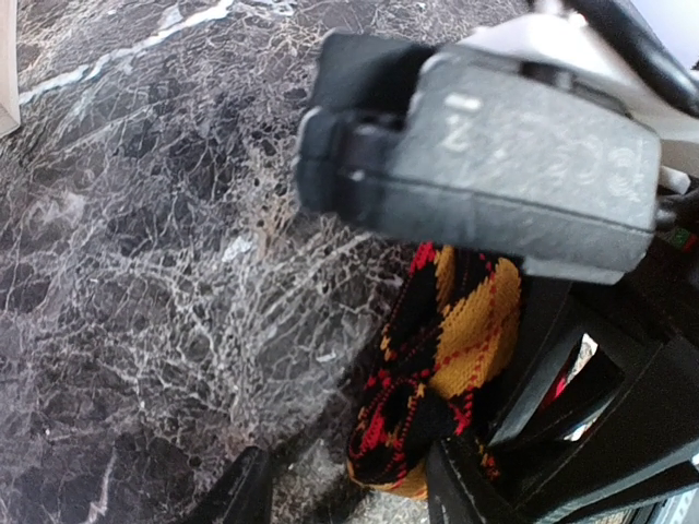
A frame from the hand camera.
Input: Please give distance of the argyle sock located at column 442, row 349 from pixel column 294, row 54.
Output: approximately 10.9 centimeters
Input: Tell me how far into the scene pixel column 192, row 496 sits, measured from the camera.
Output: approximately 8.8 centimeters
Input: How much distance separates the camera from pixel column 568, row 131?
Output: approximately 3.4 centimeters
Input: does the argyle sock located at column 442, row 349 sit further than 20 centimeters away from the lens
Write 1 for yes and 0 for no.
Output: 0
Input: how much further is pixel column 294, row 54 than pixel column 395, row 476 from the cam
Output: approximately 3.1 centimeters
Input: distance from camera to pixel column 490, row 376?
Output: approximately 10.4 centimeters
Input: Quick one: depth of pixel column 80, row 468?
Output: approximately 7.9 centimeters
